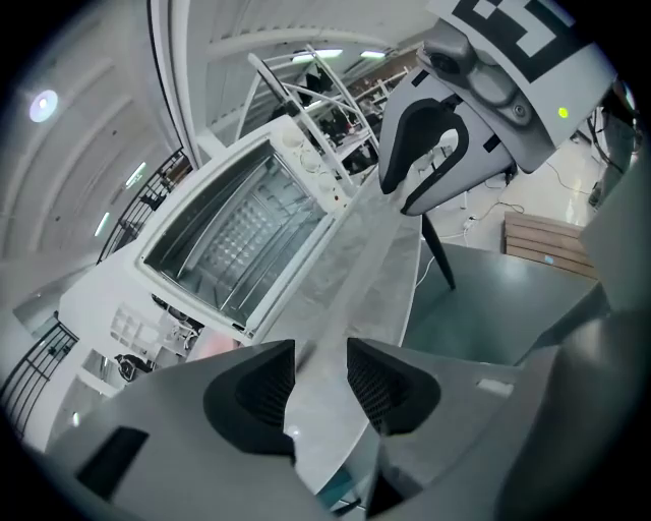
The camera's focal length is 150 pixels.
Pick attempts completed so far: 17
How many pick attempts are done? 17 pick attempts have been completed.
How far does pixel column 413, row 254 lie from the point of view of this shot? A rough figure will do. 19cm
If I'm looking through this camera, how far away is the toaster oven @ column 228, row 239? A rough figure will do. 43cm
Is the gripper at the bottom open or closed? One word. Open
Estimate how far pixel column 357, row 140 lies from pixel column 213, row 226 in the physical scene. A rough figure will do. 137cm
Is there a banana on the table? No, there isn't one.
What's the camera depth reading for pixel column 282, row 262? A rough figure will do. 37cm
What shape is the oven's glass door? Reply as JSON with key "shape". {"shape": "rectangular"}
